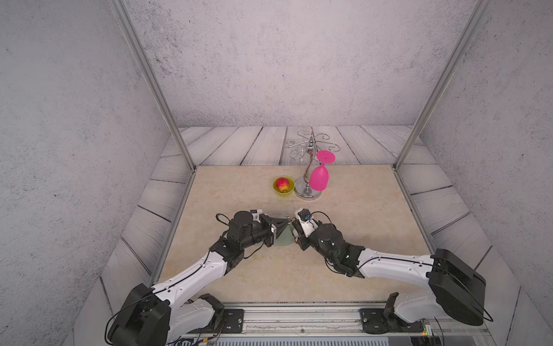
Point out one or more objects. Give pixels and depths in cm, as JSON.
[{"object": "silver metal glass rack", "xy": [310, 141], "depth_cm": 90.6}, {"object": "pink plastic wine glass", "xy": [319, 176], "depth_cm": 91.1}]
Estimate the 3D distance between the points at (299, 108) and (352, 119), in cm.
26.7
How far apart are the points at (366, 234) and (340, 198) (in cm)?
21.4
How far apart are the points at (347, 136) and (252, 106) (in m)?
0.503
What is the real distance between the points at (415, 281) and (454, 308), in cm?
7.5
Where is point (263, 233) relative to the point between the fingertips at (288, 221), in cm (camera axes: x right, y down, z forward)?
-8.2, 2.1, -8.1
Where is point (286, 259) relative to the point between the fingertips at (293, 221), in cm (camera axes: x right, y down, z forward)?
-2.4, 17.0, 8.6
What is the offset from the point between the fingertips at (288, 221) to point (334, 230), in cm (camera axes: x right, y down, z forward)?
12.6, -0.5, -16.6
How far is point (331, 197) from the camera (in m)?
1.101
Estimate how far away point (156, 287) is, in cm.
45.1
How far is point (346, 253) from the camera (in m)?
0.637
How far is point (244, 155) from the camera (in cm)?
121.7
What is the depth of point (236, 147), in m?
1.172
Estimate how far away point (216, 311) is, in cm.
64.0
